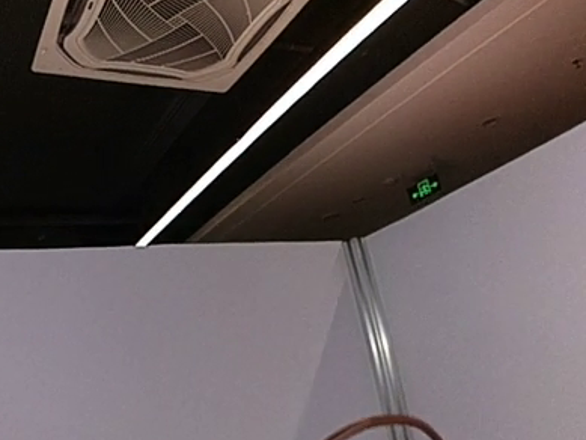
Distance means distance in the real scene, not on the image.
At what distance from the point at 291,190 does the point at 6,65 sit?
6.804ft

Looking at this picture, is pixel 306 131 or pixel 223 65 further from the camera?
pixel 306 131

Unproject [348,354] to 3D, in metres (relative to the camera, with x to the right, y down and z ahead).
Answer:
(0.094, 0.223, 0.832)

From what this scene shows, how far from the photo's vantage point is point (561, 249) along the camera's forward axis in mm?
625

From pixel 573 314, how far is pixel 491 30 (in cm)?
199.2

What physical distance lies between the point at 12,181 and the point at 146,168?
104.5 cm

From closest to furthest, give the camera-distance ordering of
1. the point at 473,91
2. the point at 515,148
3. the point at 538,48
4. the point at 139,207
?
the point at 538,48, the point at 473,91, the point at 515,148, the point at 139,207

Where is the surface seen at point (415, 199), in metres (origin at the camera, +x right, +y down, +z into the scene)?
(0.937, -0.159, 3.876)

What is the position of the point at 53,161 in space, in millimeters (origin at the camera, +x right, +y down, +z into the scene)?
(-1707, -429, 3390)

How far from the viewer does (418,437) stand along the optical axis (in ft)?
2.629

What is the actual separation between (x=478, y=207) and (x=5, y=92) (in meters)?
2.855

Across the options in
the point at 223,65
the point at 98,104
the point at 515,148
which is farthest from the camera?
the point at 515,148

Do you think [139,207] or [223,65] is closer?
[223,65]

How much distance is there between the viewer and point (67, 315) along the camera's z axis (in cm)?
59.7

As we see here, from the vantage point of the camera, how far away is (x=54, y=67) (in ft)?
6.123

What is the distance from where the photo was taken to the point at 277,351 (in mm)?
756

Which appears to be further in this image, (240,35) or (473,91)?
(473,91)

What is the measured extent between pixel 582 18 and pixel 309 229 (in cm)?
292.2

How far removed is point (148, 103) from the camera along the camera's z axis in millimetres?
3103

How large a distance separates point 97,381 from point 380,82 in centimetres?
234.7

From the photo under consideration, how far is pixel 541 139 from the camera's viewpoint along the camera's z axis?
3.461 m

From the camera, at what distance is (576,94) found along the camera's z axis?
2891 millimetres

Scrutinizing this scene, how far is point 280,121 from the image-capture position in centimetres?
327.2
